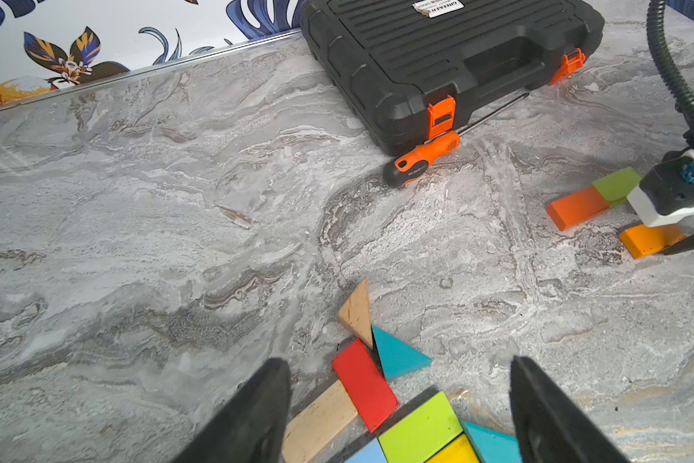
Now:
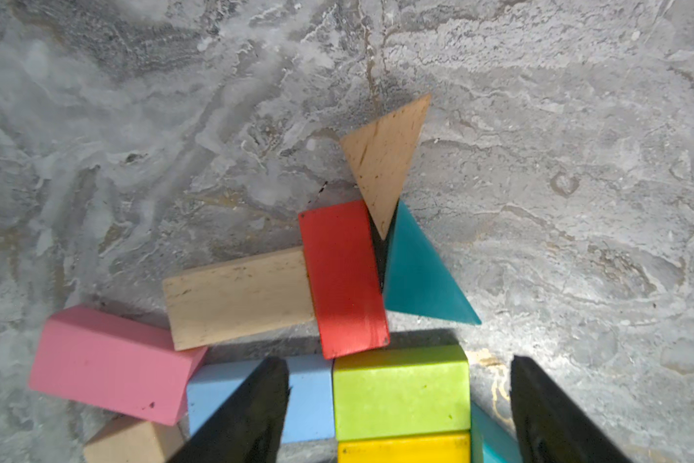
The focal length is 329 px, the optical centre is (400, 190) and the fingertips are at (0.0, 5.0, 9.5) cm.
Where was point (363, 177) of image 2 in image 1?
[352, 323]
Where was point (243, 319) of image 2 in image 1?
[321, 434]
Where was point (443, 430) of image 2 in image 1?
[450, 439]
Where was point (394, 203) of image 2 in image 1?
[370, 327]
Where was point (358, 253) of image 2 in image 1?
[366, 365]
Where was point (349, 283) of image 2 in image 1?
[368, 382]
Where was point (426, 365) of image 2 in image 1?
[423, 405]
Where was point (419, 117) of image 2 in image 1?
[366, 287]
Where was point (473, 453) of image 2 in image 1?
[472, 444]
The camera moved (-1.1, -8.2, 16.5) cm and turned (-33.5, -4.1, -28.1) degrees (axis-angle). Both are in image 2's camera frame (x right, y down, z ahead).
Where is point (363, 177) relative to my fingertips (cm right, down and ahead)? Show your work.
In image 1: (352, 323)
Lens distortion: small, but non-square pixels can throw off triangulation
Depth ≈ 12.7 cm
Right of the camera = (x - centre x) · depth / focal length = (363 - 400) · 12.7 / 329 = -1.4 cm
Down from the camera = (y - centre y) · depth / focal length = (177 - 190) · 12.7 / 329 = -0.5 cm
From the fingertips = (right, down, depth) - fingertips = (-1.4, -0.5, 12.7) - (0.0, 5.0, 9.5) = (-1.4, -5.5, 3.2) cm
Would closing now pinch that exact spot? no
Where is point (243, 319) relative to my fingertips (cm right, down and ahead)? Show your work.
In image 1: (321, 434)
Lens distortion: small
Corrected for the turn = (321, 434) rotated by (33.5, 4.1, 28.1) degrees = (312, 166)
Disparity in y = 166 - 319 = -153 px
Pixels from centre = 166 - 190 = -24 px
Depth = (focal length · move down - pixels from centre · move ahead) / disparity = (329 · (-8.2) - (-24) · 16.5) / (-153) = (-2697.8 - (-396)) / (-153) = -2301.8 / (-153) = 15.0 cm
Right of the camera ≈ -7.2 cm
Down from the camera ≈ 5.5 cm
From the fingertips = (right, down, depth) - fingertips = (-7.2, 5.5, 15.0) - (0.0, 5.0, 9.5) = (-7.2, 0.5, 5.5) cm
Would closing now pinch that exact spot? no
